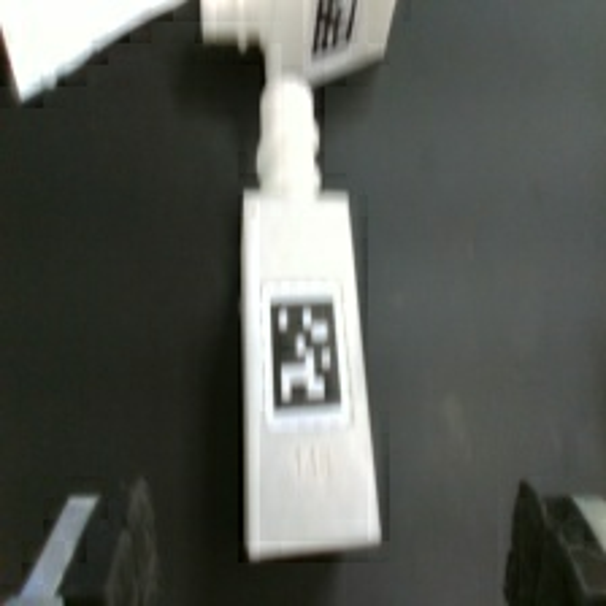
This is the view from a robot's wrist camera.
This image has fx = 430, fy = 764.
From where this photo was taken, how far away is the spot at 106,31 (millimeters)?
191 mm.

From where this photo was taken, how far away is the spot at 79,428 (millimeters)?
144 mm.

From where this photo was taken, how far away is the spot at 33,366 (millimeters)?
148 mm.

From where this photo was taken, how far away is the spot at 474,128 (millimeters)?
208 mm.

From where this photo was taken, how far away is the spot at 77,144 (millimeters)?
174 mm.

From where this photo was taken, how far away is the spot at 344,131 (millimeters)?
196 mm.

